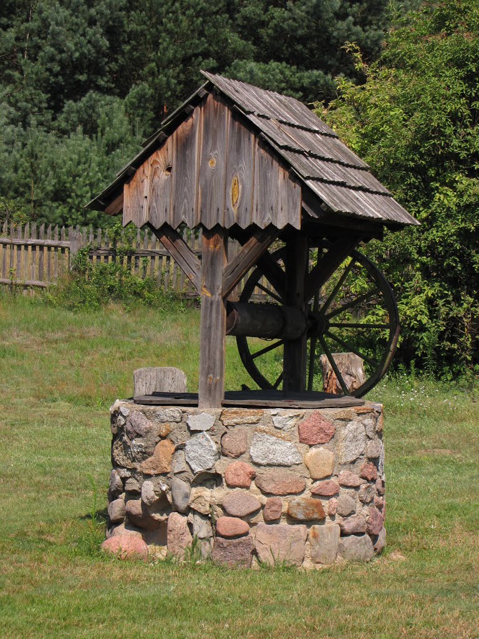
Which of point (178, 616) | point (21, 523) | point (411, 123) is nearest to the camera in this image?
point (178, 616)

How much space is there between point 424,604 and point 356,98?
21.2 m

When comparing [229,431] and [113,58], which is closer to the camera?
[229,431]

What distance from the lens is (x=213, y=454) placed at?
11.2 meters

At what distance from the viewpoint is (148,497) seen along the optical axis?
11.5 metres

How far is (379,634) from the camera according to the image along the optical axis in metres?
8.72

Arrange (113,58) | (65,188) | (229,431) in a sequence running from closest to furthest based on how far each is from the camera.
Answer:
(229,431) < (65,188) < (113,58)

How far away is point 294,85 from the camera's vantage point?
159 ft

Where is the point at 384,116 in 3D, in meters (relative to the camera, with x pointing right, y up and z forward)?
(2.25, 3.15, 26.48)

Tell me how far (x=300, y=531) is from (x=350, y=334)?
1560 cm

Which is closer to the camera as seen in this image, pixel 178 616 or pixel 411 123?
pixel 178 616

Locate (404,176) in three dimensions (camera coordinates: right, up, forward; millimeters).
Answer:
(2447, 2123, 25291)

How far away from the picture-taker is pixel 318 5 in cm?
4922

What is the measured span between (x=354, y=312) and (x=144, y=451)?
19968 millimetres

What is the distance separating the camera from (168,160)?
39.6 ft

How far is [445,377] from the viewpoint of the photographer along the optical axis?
25381 mm

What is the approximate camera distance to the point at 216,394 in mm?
11492

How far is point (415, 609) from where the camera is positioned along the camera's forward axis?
9.43 m

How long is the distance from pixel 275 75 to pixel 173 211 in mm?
36010

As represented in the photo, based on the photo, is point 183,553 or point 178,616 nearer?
point 178,616

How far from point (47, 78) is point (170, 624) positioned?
4208cm

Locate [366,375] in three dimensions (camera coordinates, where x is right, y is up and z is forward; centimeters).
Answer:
(182, -80, 2446)

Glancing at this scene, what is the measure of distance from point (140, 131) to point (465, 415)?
27183mm
